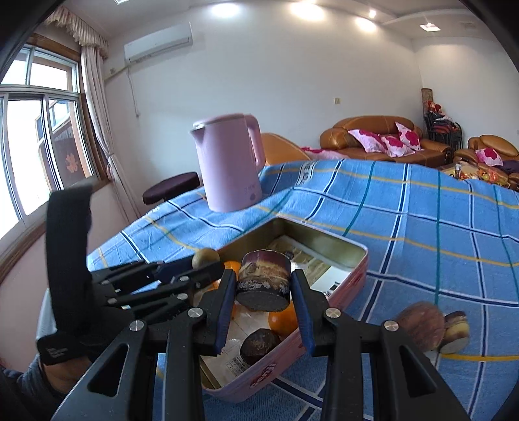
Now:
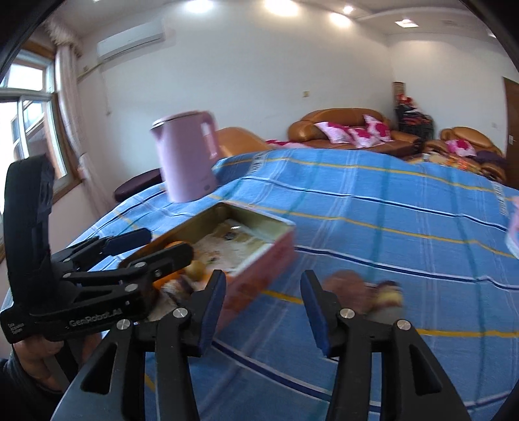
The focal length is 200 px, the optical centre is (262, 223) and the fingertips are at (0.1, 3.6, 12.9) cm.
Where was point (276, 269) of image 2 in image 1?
[350, 298]
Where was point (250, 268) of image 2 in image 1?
[332, 298]
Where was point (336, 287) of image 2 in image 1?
[420, 322]
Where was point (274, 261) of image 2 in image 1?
[350, 290]
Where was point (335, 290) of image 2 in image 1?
[418, 324]
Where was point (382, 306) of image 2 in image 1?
[454, 338]
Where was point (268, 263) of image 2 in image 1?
[345, 292]
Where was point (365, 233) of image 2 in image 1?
[425, 255]
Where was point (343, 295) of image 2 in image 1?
[426, 329]
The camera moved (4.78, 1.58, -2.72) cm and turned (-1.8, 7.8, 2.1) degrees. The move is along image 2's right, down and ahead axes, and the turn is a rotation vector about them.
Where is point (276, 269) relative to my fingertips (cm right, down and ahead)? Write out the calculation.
Match in image 1: (350, 298)
Lens distortion: too large to triangulate
Depth by eye ≈ 21.3 cm
Right of the camera ≈ 1.5 cm
Down from the camera ≈ 5.1 cm
From the fingertips = (right, down, depth) - fingertips = (1.5, 5.1, 21.3) - (0.1, 3.6, 12.9) = (1.4, 1.5, 8.4) cm
If I closed now, would that point be between the fingertips? no
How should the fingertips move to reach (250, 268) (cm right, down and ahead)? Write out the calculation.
Match in image 1: (332, 298)
Lens distortion: too large to triangulate
Depth by eye ≈ 18.2 cm
Right of the camera = (x - centre x) · depth / focal length = (250 - 262) · 18.2 / 200 = -1.1 cm
Down from the camera = (y - centre y) · depth / focal length = (268 - 223) · 18.2 / 200 = 4.1 cm
From the fingertips = (right, down, depth) - fingertips = (-1.1, 4.1, 18.2) - (0.1, 3.6, 12.9) = (-1.2, 0.5, 5.3) cm
If I closed now, would that point be between the fingertips? no
